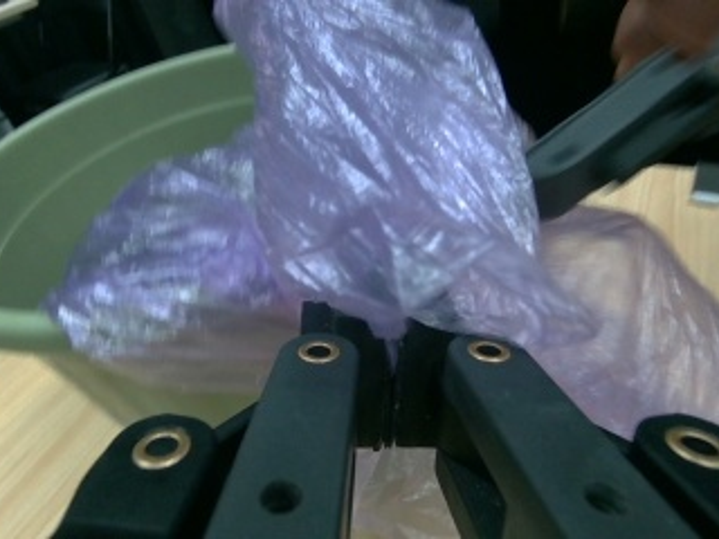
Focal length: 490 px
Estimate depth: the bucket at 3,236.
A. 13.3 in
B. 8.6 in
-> B
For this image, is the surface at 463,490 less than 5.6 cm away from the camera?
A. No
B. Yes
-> A
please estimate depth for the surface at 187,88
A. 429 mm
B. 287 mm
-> B
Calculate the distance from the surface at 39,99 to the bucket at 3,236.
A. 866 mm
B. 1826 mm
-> B
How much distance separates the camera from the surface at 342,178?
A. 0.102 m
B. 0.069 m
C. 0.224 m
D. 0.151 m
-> A
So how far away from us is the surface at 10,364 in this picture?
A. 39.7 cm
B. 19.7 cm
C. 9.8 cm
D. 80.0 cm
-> A
